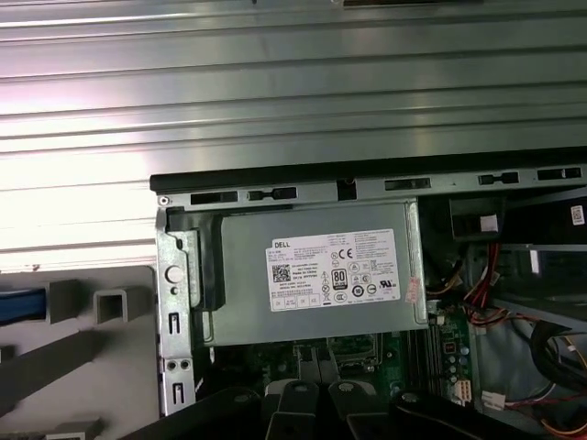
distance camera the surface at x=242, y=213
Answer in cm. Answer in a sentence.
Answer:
Its depth is about 21 cm.
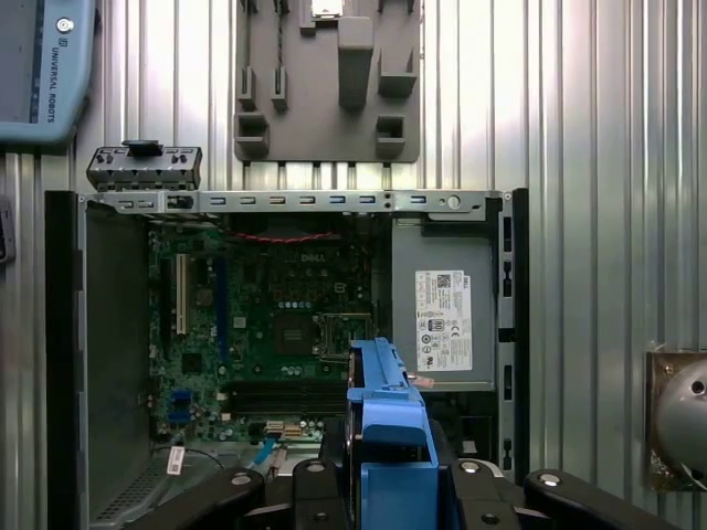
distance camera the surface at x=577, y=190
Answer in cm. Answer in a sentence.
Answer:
Its depth is about 50 cm.
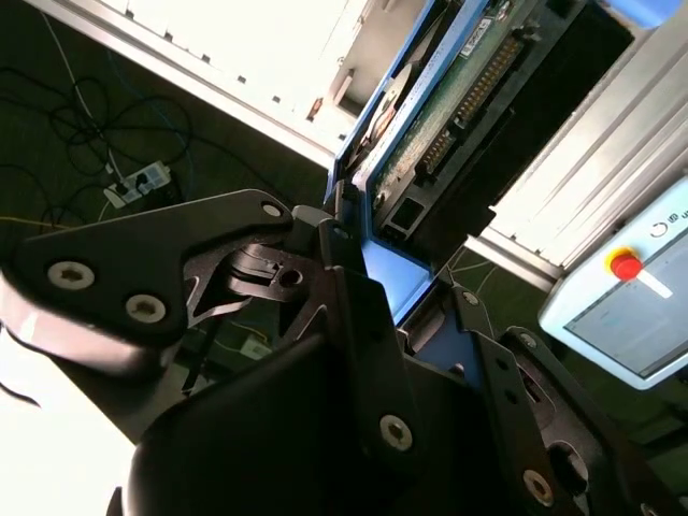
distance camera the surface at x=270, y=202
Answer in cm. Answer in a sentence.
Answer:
Its depth is about 12 cm.
